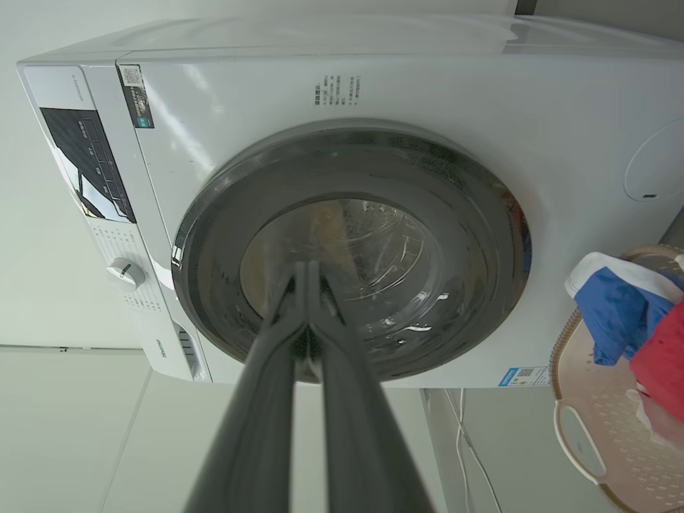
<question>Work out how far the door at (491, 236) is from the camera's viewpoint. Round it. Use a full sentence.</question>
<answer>The z-distance from the camera to the door at (491, 236) is 45 centimeters.</answer>
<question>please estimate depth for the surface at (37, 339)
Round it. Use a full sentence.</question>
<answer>From where the picture was taken, the surface at (37, 339) is about 149 centimeters away.</answer>
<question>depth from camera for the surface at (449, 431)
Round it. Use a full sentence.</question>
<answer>Along the camera's viewing axis, the surface at (449, 431) is 140 centimeters out.</answer>
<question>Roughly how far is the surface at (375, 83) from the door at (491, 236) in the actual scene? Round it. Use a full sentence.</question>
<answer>In the real scene, the surface at (375, 83) and the door at (491, 236) are separated by 23 centimeters, point to point.</answer>
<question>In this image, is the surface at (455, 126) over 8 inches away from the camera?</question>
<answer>yes</answer>
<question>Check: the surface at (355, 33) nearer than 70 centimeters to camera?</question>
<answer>yes</answer>
